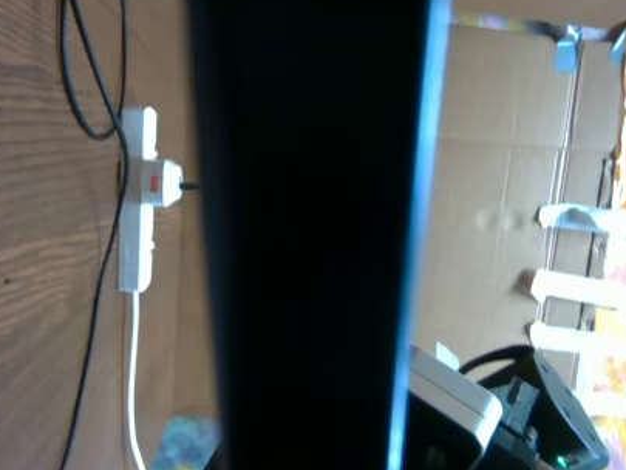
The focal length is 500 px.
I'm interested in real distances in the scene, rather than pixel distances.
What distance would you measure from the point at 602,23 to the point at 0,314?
1.02 metres

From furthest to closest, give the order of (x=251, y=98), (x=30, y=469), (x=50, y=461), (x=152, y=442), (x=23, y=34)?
1. (x=152, y=442)
2. (x=50, y=461)
3. (x=30, y=469)
4. (x=23, y=34)
5. (x=251, y=98)

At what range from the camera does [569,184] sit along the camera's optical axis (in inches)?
40.14

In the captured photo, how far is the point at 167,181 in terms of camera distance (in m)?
0.54

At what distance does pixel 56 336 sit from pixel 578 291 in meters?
1.01

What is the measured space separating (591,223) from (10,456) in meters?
1.06

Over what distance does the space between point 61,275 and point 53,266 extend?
0.02m

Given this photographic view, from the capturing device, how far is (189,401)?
1.03m

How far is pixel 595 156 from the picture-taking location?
3.329 feet

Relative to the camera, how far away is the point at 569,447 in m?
0.24

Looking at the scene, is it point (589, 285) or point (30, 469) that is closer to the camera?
point (30, 469)

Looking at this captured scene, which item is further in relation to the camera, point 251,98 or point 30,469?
point 30,469

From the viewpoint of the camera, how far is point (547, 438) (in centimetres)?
24.0

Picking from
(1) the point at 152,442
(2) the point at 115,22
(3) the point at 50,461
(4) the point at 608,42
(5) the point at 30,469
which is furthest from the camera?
(4) the point at 608,42

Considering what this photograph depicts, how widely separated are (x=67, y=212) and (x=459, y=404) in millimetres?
339

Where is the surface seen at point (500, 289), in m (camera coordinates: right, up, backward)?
(0.389, -0.114, -1.045)

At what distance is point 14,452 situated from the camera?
340mm

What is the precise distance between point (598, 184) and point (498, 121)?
10.00 inches

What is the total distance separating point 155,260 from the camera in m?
0.73

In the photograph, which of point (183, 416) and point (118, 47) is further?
point (183, 416)

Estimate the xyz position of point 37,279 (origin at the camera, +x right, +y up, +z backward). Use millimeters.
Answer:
(-197, -32, -358)

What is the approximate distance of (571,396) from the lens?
0.870 ft

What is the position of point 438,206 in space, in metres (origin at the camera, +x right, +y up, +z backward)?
(0.250, 0.057, -1.006)
